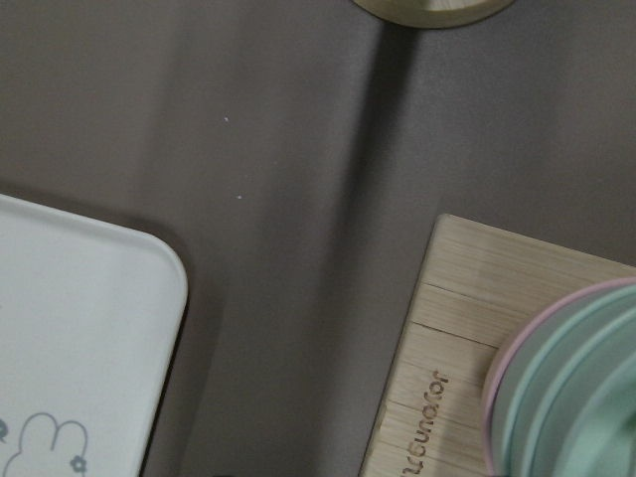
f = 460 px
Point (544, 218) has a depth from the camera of 26.8 centimetres.
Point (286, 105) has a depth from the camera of 28.3 centimetres.
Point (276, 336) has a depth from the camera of 27.6 centimetres.
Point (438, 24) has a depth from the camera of 27.5 centimetres.
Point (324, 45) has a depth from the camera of 28.3 centimetres.
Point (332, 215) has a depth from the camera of 27.7 centimetres.
